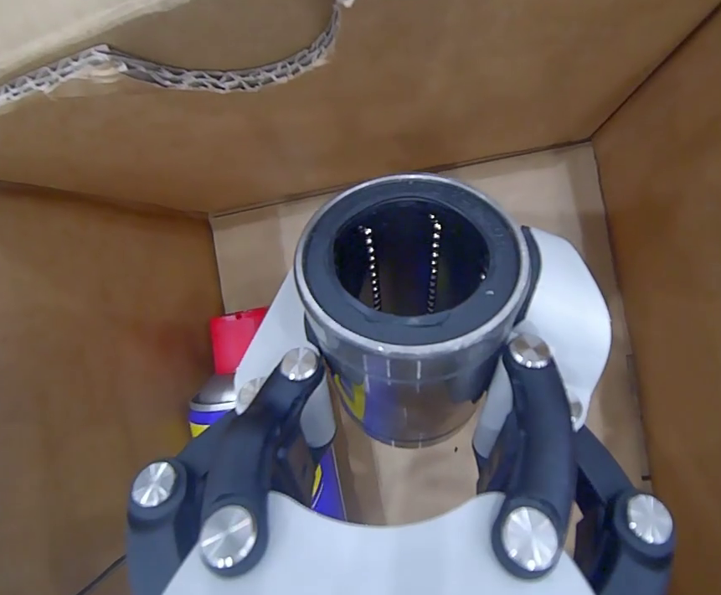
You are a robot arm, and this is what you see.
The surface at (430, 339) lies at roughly 81 millimeters from the camera.
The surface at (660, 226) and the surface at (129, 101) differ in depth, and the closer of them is the surface at (129, 101).
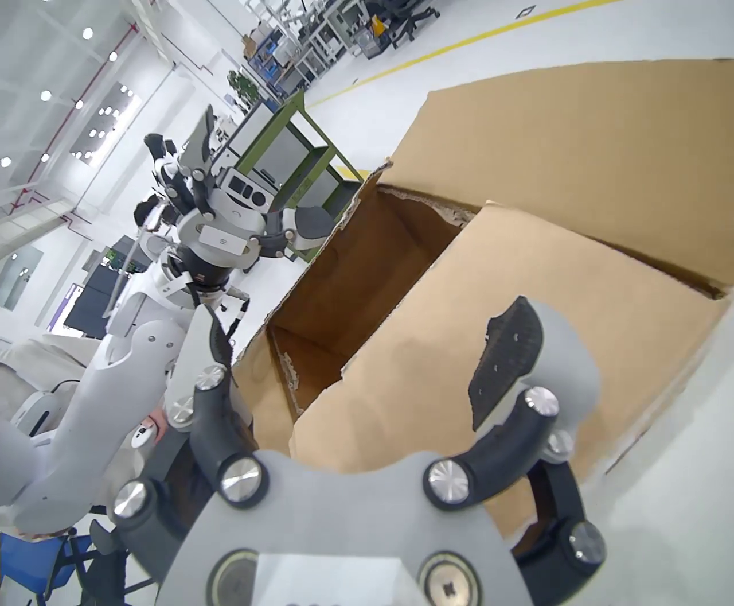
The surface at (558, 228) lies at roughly 145 millimeters from the camera.
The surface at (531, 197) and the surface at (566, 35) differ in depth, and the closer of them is the surface at (531, 197).
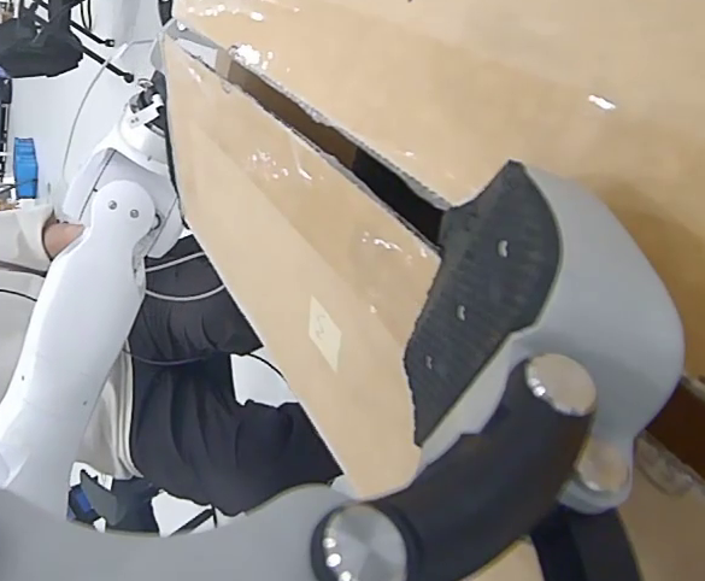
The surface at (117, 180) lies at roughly 420 millimeters from the camera.
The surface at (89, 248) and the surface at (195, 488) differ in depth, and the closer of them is the surface at (89, 248).
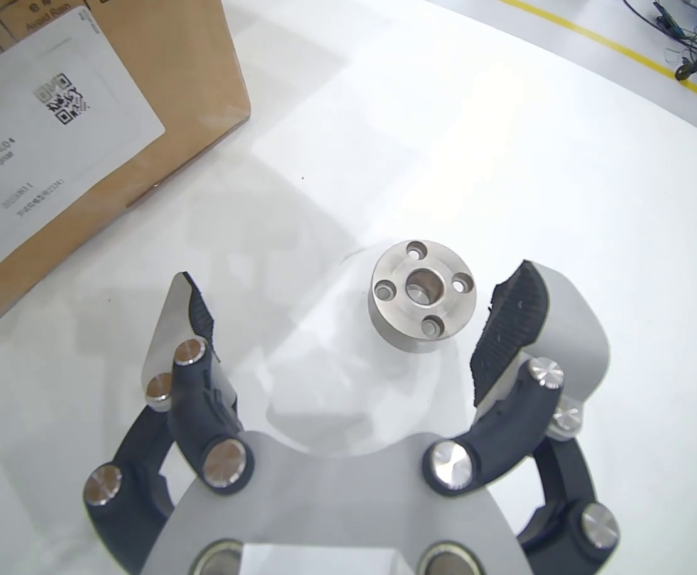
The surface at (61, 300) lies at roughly 185 millimeters from the camera.
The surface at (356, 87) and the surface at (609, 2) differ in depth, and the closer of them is the surface at (356, 87).
